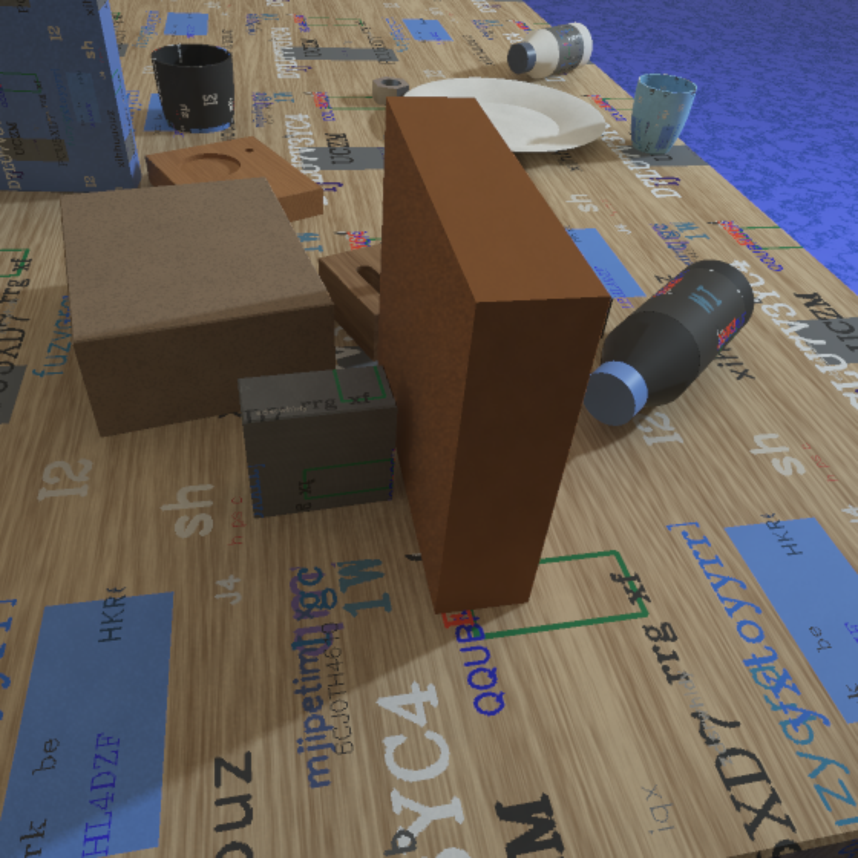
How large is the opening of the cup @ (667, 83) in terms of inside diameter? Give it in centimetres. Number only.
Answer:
5
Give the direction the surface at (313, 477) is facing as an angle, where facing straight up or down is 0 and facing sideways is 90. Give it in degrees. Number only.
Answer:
90
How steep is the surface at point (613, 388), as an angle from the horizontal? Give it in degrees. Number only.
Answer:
90
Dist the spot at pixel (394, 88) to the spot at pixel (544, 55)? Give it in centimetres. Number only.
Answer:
19
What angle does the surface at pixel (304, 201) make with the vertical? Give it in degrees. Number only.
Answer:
1
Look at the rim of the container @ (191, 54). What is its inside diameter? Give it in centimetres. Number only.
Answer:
6
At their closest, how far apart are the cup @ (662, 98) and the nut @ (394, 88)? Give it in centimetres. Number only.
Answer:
22
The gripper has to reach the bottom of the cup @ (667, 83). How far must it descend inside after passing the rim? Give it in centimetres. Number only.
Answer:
6
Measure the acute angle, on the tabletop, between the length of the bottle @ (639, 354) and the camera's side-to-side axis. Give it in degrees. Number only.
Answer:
51
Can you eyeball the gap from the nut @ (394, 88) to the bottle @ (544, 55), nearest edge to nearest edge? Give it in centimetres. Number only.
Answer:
14
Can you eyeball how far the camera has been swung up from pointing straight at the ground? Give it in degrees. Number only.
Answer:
48
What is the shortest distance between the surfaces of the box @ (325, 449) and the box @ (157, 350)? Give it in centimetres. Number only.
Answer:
5
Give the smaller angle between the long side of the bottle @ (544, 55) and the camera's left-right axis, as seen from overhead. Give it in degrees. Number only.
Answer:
43
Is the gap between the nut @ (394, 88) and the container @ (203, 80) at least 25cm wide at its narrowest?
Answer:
no
